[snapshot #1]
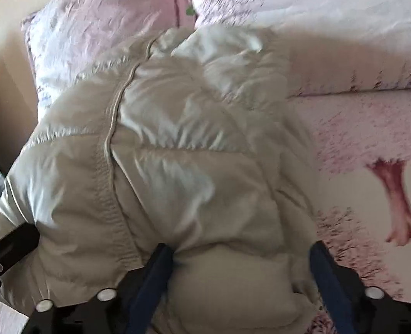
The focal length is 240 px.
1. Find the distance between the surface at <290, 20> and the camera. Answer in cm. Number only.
30.1
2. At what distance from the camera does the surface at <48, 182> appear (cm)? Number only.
12.1
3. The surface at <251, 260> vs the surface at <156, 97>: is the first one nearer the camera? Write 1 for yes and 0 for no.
1
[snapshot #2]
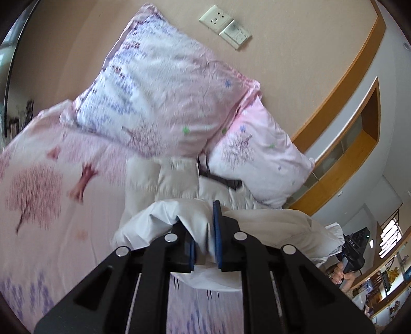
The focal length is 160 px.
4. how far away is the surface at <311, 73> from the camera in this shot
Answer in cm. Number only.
52.2
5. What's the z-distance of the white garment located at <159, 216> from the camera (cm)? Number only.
9.5
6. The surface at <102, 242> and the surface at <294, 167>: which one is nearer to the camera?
surface at <102, 242>
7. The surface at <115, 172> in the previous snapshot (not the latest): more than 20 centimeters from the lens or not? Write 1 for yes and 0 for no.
0
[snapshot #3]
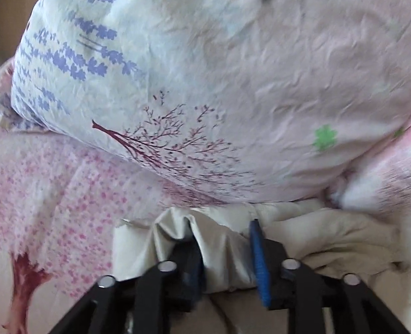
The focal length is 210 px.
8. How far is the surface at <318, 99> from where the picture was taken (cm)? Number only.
12.3
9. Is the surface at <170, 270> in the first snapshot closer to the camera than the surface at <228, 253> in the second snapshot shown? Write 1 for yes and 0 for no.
0
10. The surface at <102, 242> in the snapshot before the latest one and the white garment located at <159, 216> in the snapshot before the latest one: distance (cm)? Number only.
20.1
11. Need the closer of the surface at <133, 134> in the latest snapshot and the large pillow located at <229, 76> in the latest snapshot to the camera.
large pillow located at <229, 76> in the latest snapshot
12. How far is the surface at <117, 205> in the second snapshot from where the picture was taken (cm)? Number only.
27.8
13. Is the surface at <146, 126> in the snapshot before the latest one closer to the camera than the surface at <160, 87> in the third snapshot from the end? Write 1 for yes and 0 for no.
0
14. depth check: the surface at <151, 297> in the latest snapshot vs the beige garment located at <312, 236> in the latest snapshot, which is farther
beige garment located at <312, 236> in the latest snapshot
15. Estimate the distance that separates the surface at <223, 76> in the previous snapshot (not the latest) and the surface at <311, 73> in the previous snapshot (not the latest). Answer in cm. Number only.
46.8
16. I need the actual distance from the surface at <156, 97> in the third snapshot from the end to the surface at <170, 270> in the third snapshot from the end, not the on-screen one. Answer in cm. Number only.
9.9
